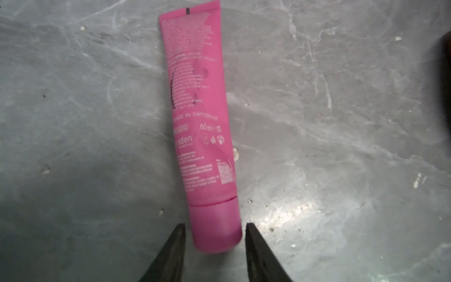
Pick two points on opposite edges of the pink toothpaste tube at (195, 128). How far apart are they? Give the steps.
True span ≈ 3.3 cm
Edges: (173, 130), (229, 125)
Span in pixels = sqrt((229 - 173)^2 + (130 - 125)^2) = 56 px
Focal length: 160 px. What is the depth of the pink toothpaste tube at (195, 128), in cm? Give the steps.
Distance = focal length * true span / span in pixels = 160 * 3.3 / 56 = 9.4 cm
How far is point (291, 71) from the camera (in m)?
0.124
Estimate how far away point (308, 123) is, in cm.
12.0
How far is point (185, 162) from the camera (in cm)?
8.8
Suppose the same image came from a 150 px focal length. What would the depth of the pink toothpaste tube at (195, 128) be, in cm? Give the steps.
Distance = focal length * true span / span in pixels = 150 * 3.3 / 56 = 8.8 cm
